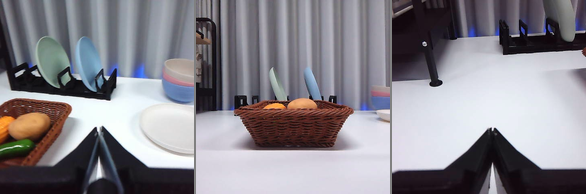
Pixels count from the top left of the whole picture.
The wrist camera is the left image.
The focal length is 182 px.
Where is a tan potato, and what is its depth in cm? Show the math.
Pixel: (29, 126)
Edges: (29, 113), (29, 139)
Size in pixels = 139 - 113 = 26 px
Actual size ≈ 5.8 cm
Depth = focal length × actual size / size in pixels = 182 × 5.8 / 26 = 40.6 cm
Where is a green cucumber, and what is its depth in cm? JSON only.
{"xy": [1, 152], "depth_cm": 36.5}
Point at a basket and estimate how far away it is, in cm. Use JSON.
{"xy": [43, 108], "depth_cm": 49.4}
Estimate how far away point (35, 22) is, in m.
0.80
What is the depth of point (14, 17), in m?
0.80
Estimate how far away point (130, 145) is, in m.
0.43
